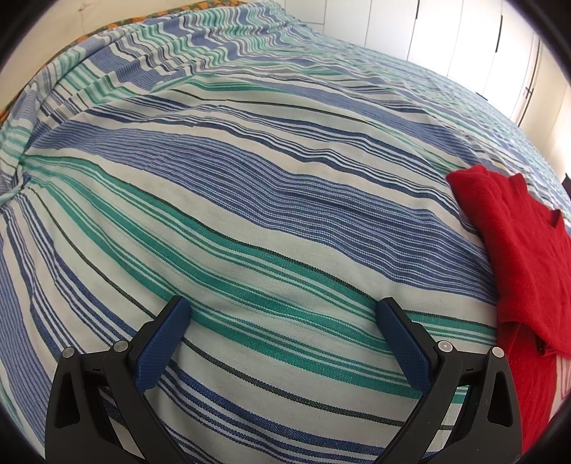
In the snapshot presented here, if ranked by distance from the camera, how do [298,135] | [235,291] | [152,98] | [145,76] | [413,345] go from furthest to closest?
[145,76]
[152,98]
[298,135]
[235,291]
[413,345]

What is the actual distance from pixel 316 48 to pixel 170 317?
79.8 centimetres

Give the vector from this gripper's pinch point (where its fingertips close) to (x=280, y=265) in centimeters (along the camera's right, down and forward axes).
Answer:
(-0.1, -2.1, -3.3)

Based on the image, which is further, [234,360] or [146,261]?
[146,261]

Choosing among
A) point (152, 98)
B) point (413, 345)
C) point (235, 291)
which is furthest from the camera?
point (152, 98)

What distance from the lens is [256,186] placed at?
0.416 ft

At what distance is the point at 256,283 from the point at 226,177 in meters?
0.071

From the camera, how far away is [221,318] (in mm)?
81

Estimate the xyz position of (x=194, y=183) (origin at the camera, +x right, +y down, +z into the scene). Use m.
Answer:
(-0.054, -0.031, 0.123)

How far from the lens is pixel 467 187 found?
134 mm

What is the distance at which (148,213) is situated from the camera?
0.108m

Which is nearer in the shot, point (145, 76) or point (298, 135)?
point (298, 135)

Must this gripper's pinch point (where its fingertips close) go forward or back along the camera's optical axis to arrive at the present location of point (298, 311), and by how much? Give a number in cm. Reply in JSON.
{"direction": "back", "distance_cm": 4.6}

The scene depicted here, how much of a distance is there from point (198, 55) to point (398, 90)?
39.5cm

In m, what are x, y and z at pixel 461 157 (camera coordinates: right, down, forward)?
(0.202, -0.089, 0.175)

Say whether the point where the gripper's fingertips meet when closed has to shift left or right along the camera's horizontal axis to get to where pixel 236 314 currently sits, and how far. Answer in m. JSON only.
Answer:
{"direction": "left", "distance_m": 0.018}

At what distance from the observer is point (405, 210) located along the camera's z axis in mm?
119

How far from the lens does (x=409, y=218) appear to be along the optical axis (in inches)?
4.53

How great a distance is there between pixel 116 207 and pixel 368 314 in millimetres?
154

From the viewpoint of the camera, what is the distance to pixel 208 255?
97mm

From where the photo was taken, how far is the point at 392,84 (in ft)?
1.089

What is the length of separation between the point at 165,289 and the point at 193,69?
14.60 inches

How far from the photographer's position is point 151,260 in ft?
0.300

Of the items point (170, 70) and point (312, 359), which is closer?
point (312, 359)

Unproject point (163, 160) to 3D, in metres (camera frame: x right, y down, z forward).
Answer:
(-0.087, -0.055, 0.136)

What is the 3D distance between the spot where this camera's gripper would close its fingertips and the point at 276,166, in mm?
80

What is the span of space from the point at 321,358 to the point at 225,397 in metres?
0.038
